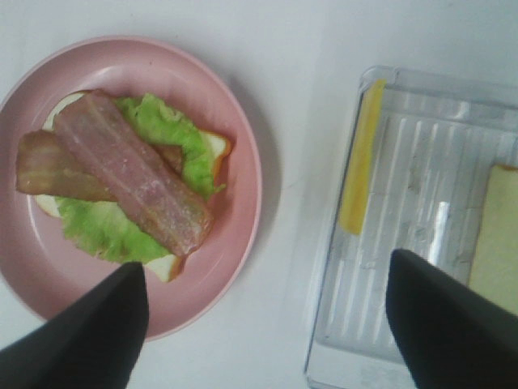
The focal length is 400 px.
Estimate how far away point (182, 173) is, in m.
0.275
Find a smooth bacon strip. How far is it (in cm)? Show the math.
Position in the image: (151, 194)
Edge pixels: (69, 104), (199, 246)
Apparent size = √((199 - 69)² + (246 - 104)²) = 193 px
True size ≈ 13.2 cm
Depth = focal length × true size / apparent size = 400 × 13.2 / 193 = 27.4 cm
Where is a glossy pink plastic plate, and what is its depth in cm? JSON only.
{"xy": [45, 271], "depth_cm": 30.7}
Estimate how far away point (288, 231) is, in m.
0.299
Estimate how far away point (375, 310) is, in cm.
29.3
